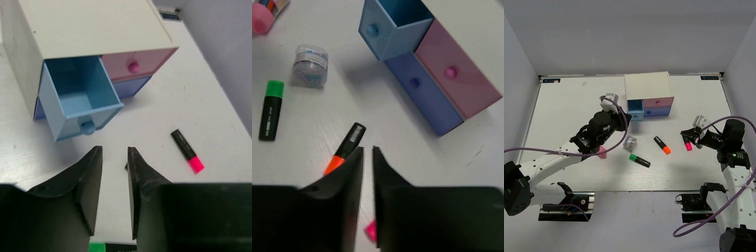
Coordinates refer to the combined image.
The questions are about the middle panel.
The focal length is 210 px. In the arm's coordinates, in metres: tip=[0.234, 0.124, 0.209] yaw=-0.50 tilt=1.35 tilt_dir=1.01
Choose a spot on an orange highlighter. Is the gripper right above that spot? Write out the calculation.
Orange highlighter: at (346, 147)
Spot straight below the gripper: (337, 193)
Gap right in the picture ≈ 0.006 m
Gap up in the picture ≈ 0.070 m
Picture right, in the arm's axes = (cos(yaw), sin(yaw)) = (cos(-0.50), sin(-0.50)) = (0.878, -0.479)
Picture up, in the arm's axes = (-sin(yaw), cos(yaw)) = (0.479, 0.878)
Move = gap right × picture right + gap up × picture up = 0.006 × (0.878, -0.479) + 0.070 × (0.479, 0.878) = (0.039, 0.059) m
New position = tip + move = (0.234, 0.124) + (0.039, 0.059) = (0.273, 0.183) m
Length of the move = √(0.039² + 0.059²) = 0.071 m
Lined up (within 0.02 m)? 0.071 ≥ 0.02, so no
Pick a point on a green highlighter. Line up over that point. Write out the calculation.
Green highlighter: at (272, 109)
Spot straight below the gripper: (337, 193)
Gap right in the picture ≈ -0.118 m
Gap up in the picture ≈ 0.120 m
Picture right, in the arm's axes = (cos(yaw), sin(yaw)) = (cos(-0.50), sin(-0.50)) = (0.878, -0.479)
Picture up, in the arm's axes = (-sin(yaw), cos(yaw)) = (0.479, 0.878)
Move = gap right × picture right + gap up × picture up = -0.118 × (0.878, -0.479) + 0.120 × (0.479, 0.878) = (-0.046, 0.162) m
New position = tip + move = (0.234, 0.124) + (-0.046, 0.162) = (0.188, 0.286) m
Length of the move = √((-0.046)² + 0.162²) = 0.168 m
Lined up before moving (within 0.02 m)? 0.168 ≥ 0.02, so no
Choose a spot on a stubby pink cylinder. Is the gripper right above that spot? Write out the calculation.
Stubby pink cylinder: at (263, 13)
Spot straight below the gripper: (337, 193)
Gap right in the picture ≈ -0.169 m
Gap up in the picture ≈ 0.302 m
Picture right, in the arm's axes = (cos(yaw), sin(yaw)) = (cos(-0.50), sin(-0.50)) = (0.878, -0.479)
Picture up, in the arm's axes = (-sin(yaw), cos(yaw)) = (0.479, 0.878)
Move = gap right × picture right + gap up × picture up = -0.169 × (0.878, -0.479) + 0.302 × (0.479, 0.878) = (-0.004, 0.346) m
New position = tip + move = (0.234, 0.124) + (-0.004, 0.346) = (0.230, 0.470) m
Length of the move = √((-0.004)² + 0.346²) = 0.346 m
Lined up (within 0.02 m)? 0.346 ≥ 0.02, so no
